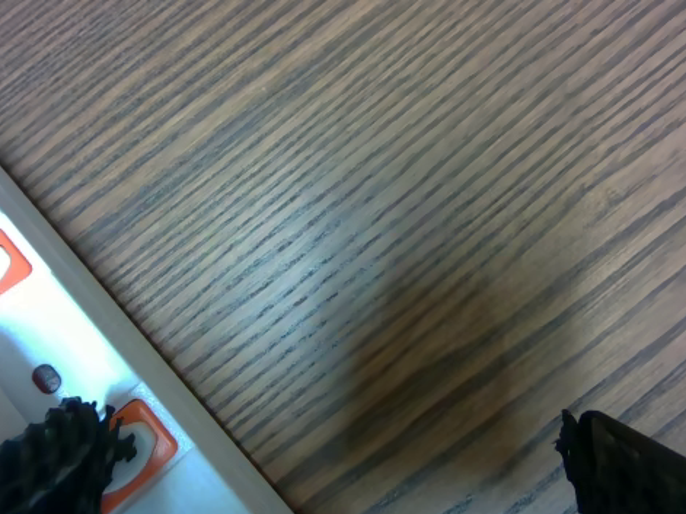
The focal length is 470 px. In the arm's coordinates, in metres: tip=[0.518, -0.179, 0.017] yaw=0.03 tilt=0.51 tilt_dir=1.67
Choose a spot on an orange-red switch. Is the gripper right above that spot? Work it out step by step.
Orange-red switch: at (134, 431)
Spot straight below the gripper: (350, 400)
Offset right in the picture ~ -0.048 m
Offset up in the picture ~ -0.004 m
Picture right, in the arm's axes = (cos(yaw), sin(yaw)) = (cos(0.03), sin(0.03)) = (1.000, 0.030)
Picture up, in the arm's axes = (-sin(yaw), cos(yaw)) = (-0.030, 1.000)
Move = offset right * picture right + offset up * picture up = -0.048 * (1.000, 0.030) + (-0.004) * (-0.030, 1.000) = (-0.048, -0.005) m
New position = tip + move = (0.518, -0.179) + (-0.048, -0.005) = (0.470, -0.184) m
Distance to move = sqrt((-0.048)**2 + (-0.005)**2) = 0.048 m
Lined up (within 0.02 m)? 0.048 >= 0.02, so no
